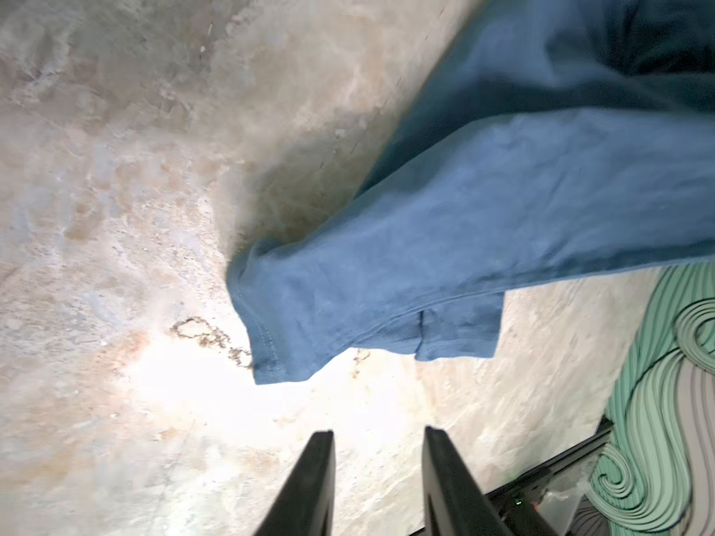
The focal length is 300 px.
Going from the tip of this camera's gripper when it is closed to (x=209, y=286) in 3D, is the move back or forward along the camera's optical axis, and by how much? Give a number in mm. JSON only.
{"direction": "forward", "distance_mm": 87}

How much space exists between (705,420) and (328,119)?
761mm

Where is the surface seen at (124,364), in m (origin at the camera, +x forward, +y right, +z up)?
(0.175, -0.128, -0.050)

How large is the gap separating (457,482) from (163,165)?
17.6cm

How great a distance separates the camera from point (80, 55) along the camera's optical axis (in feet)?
0.441

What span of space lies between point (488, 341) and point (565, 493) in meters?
0.511

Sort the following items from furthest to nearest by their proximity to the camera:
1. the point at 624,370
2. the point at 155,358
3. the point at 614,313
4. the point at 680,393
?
the point at 624,370
the point at 680,393
the point at 614,313
the point at 155,358

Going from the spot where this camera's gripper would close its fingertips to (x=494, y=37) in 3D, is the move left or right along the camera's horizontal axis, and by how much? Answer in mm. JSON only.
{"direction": "right", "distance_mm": 83}

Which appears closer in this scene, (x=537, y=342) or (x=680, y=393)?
(x=537, y=342)

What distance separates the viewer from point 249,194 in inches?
6.93

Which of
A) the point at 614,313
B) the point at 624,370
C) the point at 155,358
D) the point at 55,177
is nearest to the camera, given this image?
the point at 55,177

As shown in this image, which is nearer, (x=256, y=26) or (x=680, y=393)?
(x=256, y=26)

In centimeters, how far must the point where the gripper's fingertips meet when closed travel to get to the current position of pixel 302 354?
11.1

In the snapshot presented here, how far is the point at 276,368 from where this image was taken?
0.207 meters

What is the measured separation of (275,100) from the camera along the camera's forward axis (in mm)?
168

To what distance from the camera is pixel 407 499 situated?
328 millimetres

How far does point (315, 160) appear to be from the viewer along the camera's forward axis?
0.185 m

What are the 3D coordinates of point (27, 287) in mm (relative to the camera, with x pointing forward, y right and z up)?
(150, -152, -8)

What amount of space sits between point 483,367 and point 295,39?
1.027 ft

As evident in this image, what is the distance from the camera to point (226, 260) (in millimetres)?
181

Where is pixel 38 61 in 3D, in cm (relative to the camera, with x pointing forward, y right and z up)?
(13.1, -12.7, 7.8)

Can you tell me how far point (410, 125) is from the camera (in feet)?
0.639

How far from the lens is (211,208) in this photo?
17.0cm

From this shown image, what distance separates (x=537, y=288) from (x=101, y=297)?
1.188 ft

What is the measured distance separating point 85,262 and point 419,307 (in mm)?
199

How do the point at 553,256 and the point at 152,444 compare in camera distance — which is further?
the point at 553,256

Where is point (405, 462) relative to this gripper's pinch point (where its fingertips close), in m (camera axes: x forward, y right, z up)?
(0.214, 0.044, -0.138)
